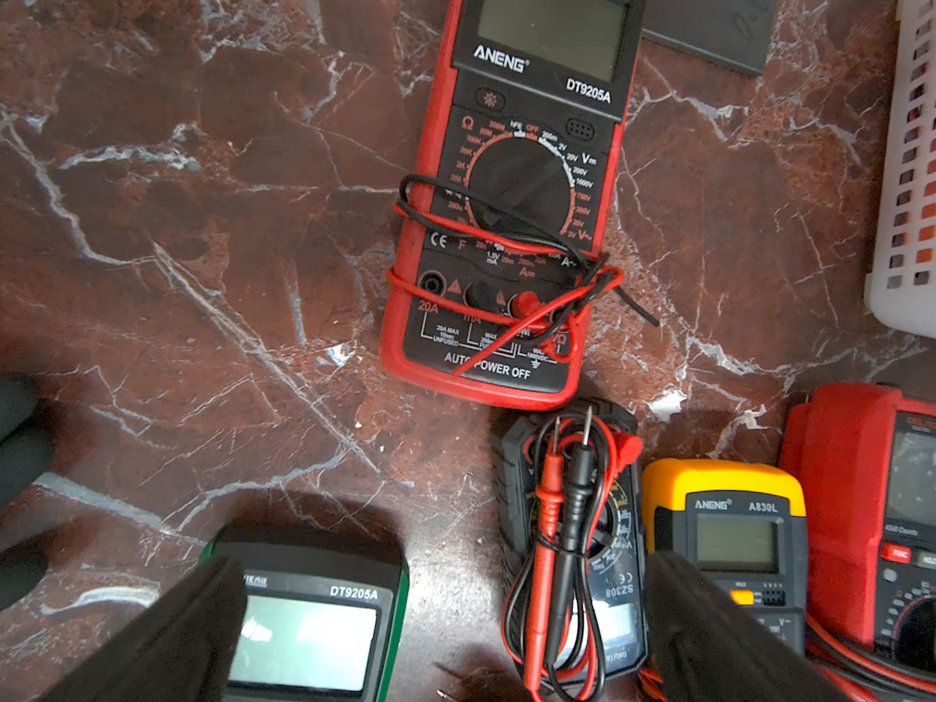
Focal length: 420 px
> Euclidean distance, fingertips → the red-cased multimeter at x=903, y=469? Give it in inches.
9.0 inches
> Where's the red-and-black multimeter at x=542, y=28 relative to you, gripper frame, all three ways? Give it in inches.
right: 1.7 inches, up: 4.6 inches and forward: 5.9 inches
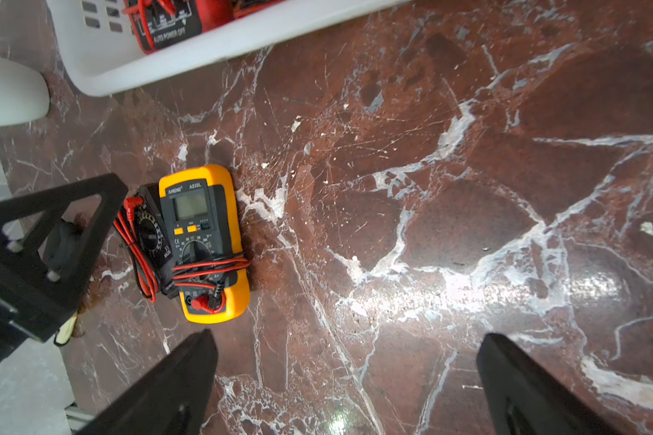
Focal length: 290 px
> Euclidean distance, fingertips → the yellow-cased multimeter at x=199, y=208? Give it in inches.
9.2 inches
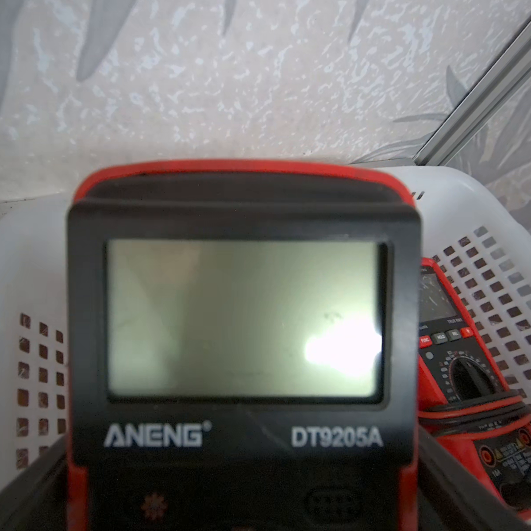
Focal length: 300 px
> Euclidean distance, fingertips → the multimeter at x=244, y=270? Give it in inches.
2.4 inches
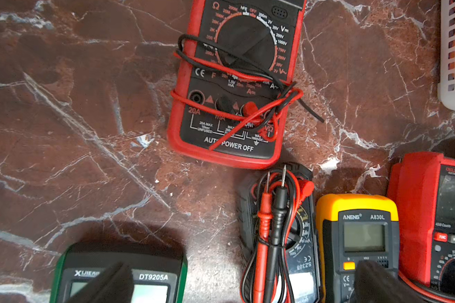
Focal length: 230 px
> Euclidean distance, fingertips → the red-cased multimeter at x=441, y=190? Give it in inches.
8.2 inches
